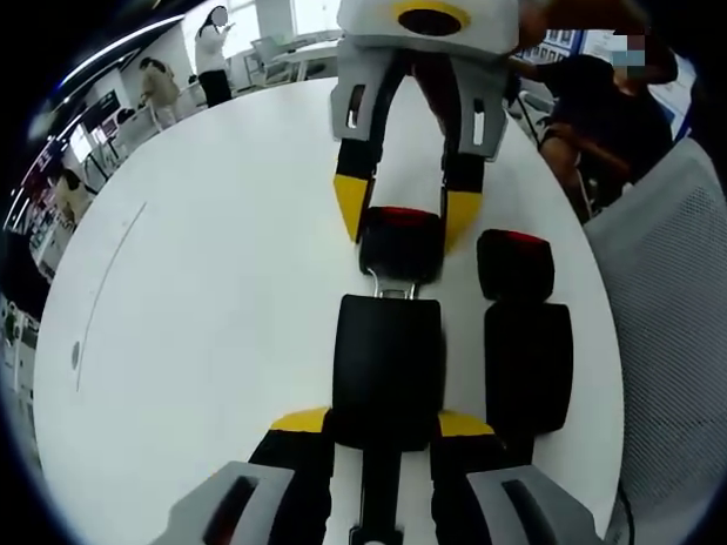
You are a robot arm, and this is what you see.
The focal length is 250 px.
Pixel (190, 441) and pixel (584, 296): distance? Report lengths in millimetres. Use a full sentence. The straight-line distance between pixel (190, 441) and pixel (584, 296) is 320 millimetres.
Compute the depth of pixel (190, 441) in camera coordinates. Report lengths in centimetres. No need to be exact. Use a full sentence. The range from the camera to pixel (190, 441) is 11 centimetres.
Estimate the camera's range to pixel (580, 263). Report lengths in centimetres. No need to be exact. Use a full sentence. Looking through the camera, pixel (580, 263) is about 16 centimetres away.
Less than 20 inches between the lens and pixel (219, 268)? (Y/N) Y.
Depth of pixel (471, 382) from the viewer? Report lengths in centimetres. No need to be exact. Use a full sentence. Pixel (471, 382) appears at a camera distance of 13 centimetres.
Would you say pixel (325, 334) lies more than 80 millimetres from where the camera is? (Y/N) Y.
